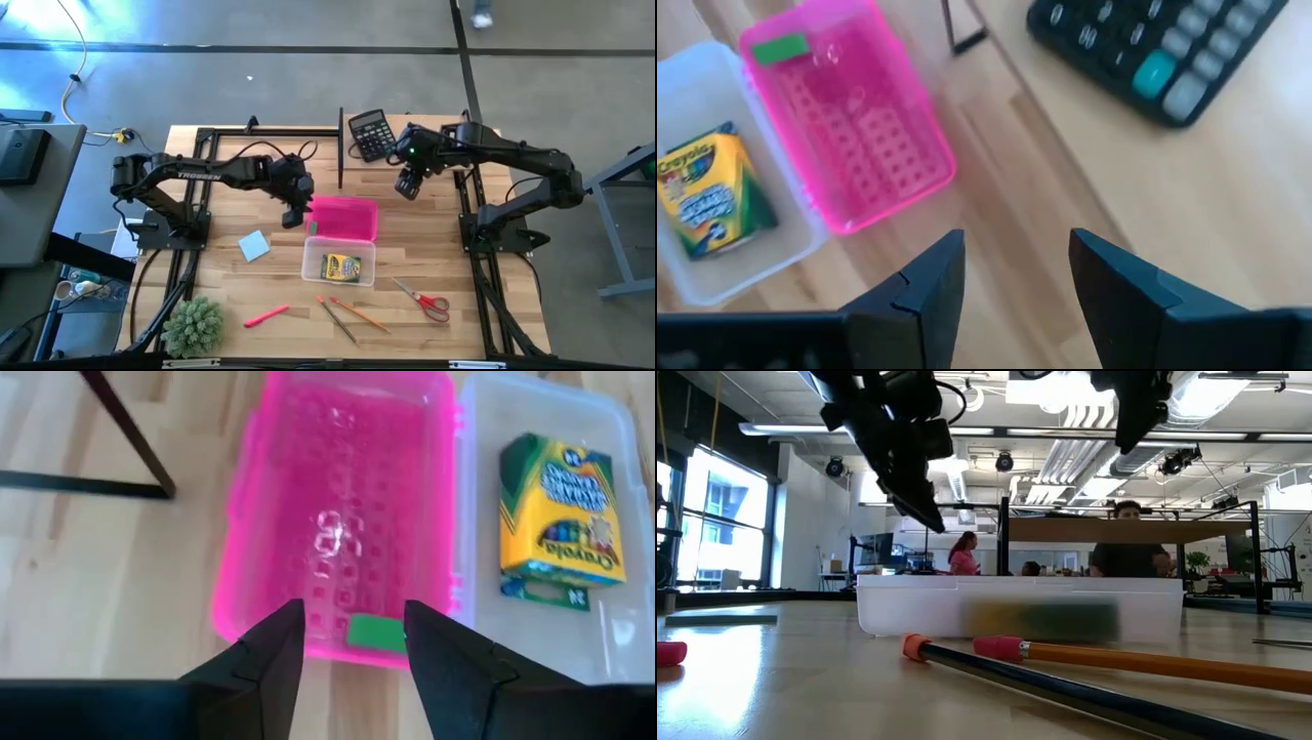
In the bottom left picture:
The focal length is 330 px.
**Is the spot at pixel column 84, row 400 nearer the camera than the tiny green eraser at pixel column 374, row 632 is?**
no

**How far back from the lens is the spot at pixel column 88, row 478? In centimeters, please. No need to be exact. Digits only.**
22

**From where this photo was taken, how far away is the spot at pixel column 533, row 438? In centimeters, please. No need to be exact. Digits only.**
23

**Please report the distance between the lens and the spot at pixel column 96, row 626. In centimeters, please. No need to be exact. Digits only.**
20

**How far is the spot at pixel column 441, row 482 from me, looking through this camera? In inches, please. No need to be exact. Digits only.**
9

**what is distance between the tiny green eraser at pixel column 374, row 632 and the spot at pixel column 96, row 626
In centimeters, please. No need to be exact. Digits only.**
17

